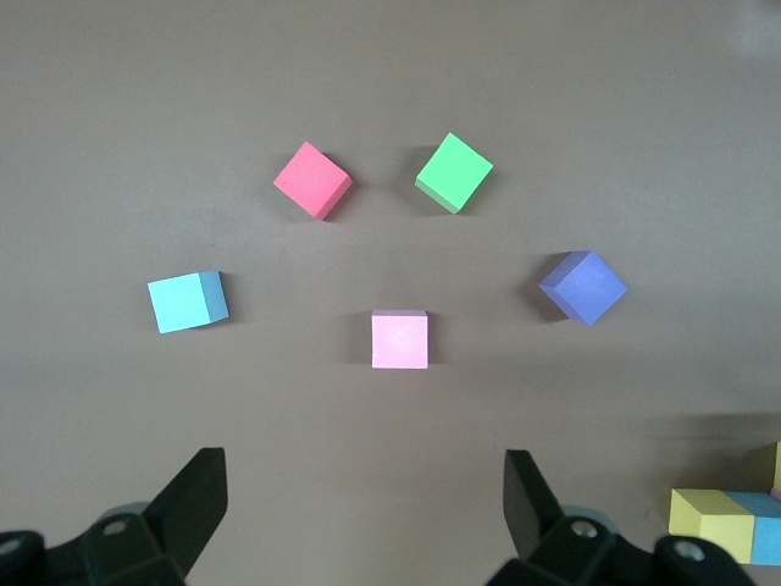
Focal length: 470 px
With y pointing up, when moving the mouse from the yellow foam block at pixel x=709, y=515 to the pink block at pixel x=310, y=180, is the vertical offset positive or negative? positive
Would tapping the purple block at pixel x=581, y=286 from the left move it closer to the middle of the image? no
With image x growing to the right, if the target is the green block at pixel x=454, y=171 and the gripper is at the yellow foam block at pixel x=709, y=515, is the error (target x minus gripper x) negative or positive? negative
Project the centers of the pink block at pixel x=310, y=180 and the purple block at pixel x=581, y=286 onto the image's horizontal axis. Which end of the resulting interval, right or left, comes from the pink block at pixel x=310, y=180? left
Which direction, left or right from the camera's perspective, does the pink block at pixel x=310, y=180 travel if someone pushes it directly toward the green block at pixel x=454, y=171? right
